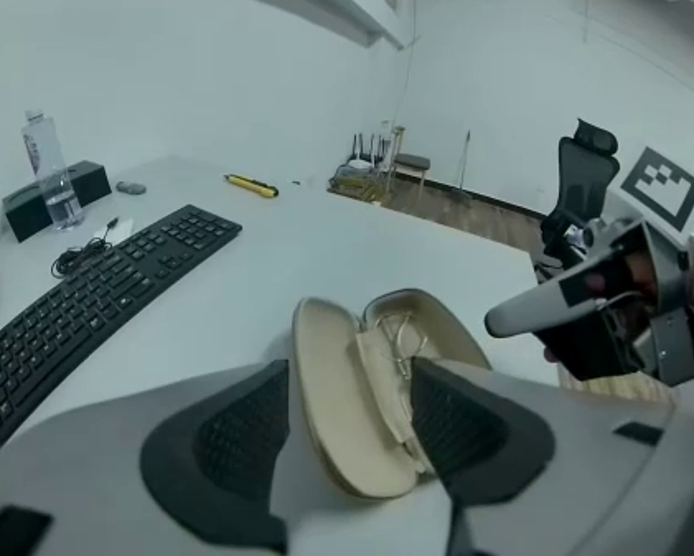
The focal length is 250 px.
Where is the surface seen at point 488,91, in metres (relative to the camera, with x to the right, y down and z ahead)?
(1.419, -1.798, 1.802)

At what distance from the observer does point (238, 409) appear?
0.223 ft

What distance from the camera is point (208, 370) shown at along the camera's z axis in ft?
0.68

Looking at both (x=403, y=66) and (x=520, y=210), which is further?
(x=520, y=210)

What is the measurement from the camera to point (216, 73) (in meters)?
0.62

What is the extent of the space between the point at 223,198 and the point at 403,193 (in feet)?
7.37

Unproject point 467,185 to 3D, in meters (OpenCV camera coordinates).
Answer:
(1.358, -1.009, 2.462)

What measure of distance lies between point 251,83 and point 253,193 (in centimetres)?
71.8

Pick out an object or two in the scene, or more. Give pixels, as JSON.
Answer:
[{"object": "case", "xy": [350, 400]}]

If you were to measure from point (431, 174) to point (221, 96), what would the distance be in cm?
239.5

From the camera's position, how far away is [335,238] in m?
0.38

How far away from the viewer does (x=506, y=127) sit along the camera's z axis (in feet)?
6.37

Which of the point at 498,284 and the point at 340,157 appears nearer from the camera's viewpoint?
the point at 498,284

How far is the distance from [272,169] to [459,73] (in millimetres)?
2181

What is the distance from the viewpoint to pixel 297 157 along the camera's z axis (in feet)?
4.30

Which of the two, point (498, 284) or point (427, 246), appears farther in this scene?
point (427, 246)

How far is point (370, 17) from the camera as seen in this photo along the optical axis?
41.41 inches

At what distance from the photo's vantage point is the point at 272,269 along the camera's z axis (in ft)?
1.02
